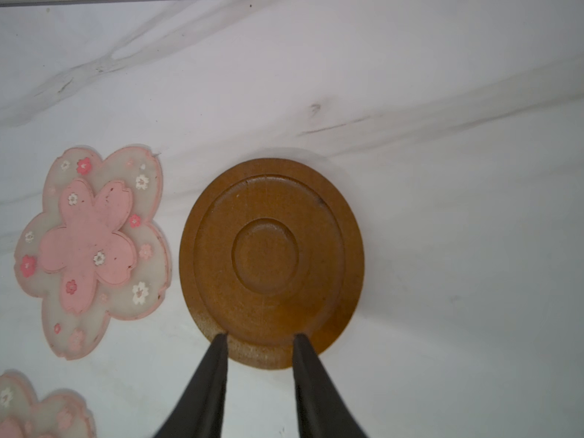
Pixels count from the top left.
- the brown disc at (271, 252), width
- 10.8 cm
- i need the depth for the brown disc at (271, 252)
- 14.3 cm
